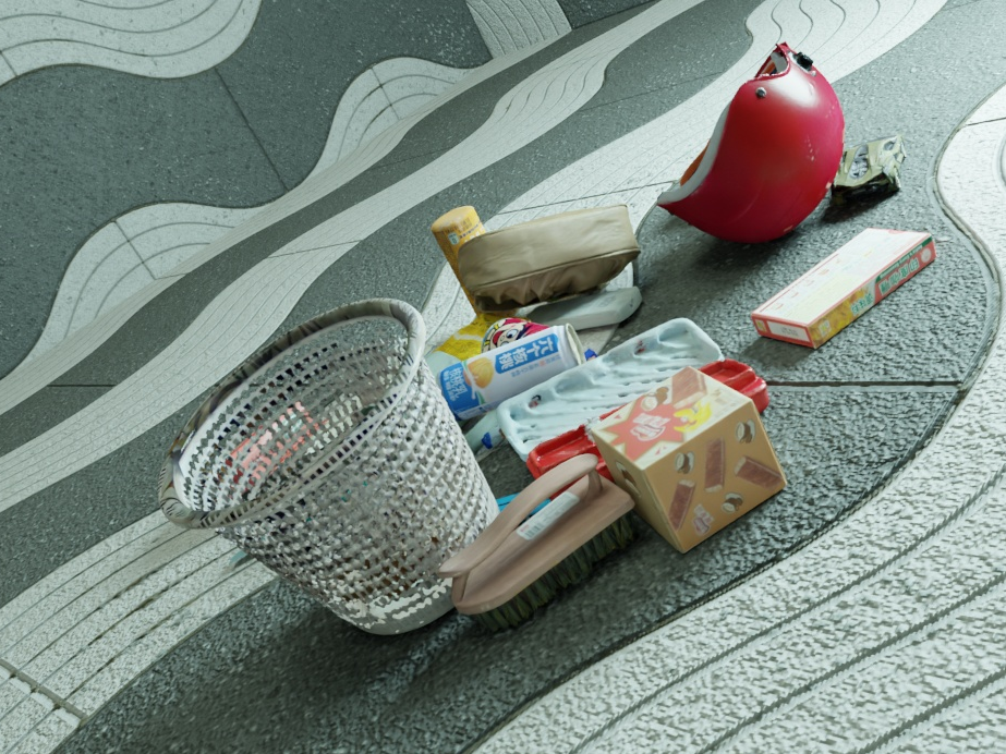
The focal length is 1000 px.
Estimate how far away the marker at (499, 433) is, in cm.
98.1
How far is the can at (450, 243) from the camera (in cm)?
122.7
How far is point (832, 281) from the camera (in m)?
0.885
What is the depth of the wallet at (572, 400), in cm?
92.6
